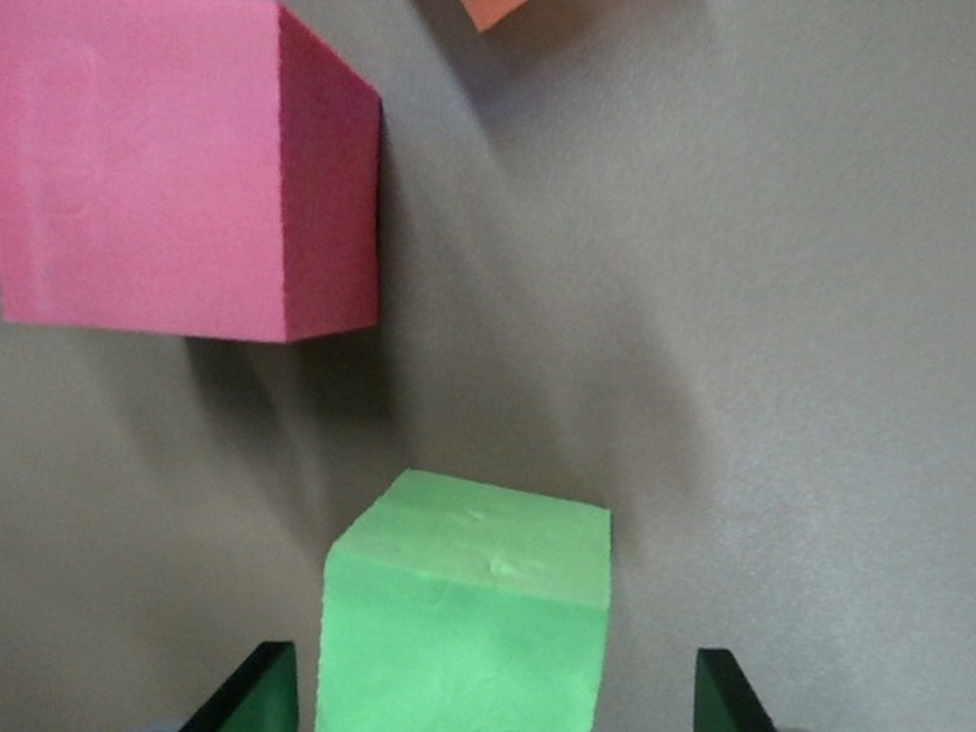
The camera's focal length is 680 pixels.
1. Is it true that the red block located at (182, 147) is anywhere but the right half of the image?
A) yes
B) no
A)
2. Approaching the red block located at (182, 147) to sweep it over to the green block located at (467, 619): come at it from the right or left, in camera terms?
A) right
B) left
B)
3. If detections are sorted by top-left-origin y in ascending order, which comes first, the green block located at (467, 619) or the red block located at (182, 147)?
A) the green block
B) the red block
B)
